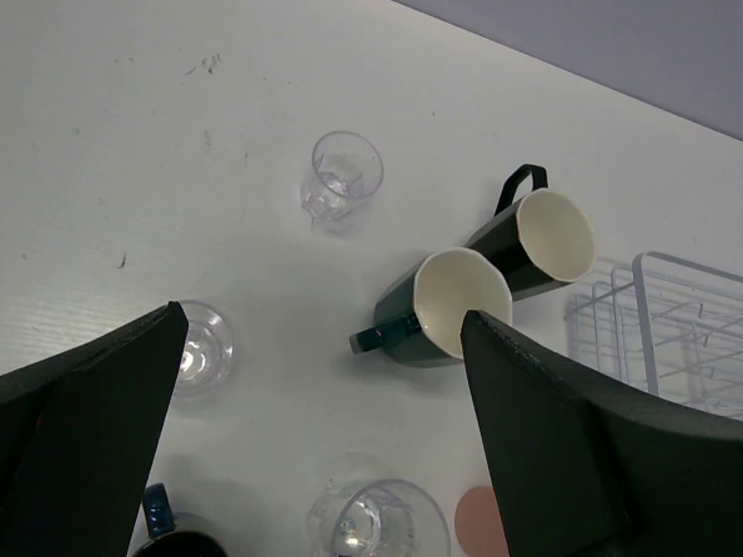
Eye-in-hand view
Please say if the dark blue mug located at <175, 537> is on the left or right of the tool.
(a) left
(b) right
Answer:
a
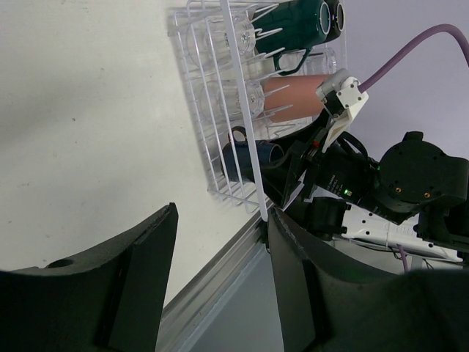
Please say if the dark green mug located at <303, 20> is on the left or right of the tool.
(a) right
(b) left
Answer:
a
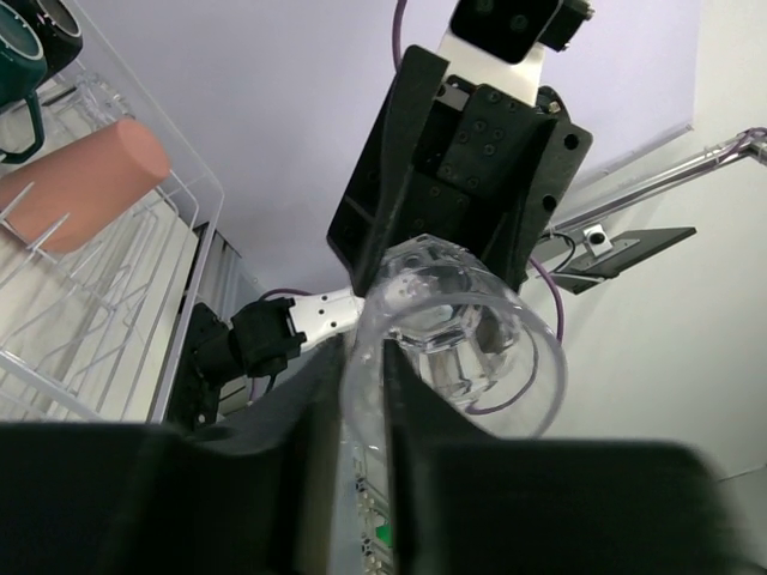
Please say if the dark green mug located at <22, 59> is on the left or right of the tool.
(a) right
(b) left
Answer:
b
